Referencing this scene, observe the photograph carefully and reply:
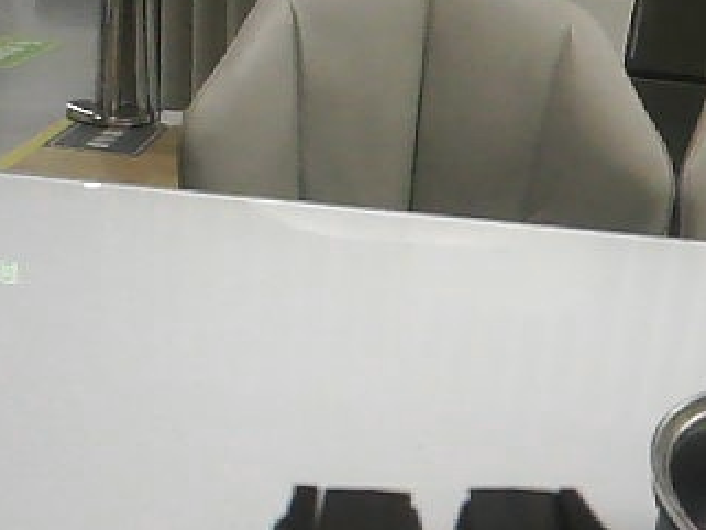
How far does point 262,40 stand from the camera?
1077 millimetres

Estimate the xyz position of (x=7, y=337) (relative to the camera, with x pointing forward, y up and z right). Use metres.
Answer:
(0.597, -0.039, -0.185)

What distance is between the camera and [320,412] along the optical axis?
0.55 meters

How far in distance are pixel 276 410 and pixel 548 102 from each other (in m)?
0.65

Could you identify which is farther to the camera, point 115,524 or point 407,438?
point 407,438

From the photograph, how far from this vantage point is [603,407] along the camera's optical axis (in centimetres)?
57.4

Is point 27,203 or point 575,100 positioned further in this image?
point 575,100

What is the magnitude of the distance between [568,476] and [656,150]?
0.61 metres

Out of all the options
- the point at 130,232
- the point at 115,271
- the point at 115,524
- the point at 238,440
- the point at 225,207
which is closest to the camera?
the point at 115,524

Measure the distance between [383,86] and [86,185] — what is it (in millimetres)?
383

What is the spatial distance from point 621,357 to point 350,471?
221 mm

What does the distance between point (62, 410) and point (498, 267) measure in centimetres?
34.9

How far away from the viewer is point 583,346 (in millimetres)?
652

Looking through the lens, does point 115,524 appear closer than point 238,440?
Yes

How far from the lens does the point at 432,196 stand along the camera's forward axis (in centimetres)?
115.1

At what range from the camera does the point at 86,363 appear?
0.58 meters

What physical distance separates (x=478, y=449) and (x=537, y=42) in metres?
0.68

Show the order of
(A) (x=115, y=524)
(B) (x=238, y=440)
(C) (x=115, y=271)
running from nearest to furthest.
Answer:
(A) (x=115, y=524) < (B) (x=238, y=440) < (C) (x=115, y=271)

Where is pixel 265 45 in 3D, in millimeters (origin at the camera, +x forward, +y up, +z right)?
(1075, 214, -85)

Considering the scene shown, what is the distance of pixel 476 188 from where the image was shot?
1.13 m

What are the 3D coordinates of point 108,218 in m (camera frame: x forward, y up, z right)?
(0.787, 0.032, -0.173)

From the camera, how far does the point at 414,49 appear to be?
1.14 metres

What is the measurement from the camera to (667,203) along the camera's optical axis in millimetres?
1037
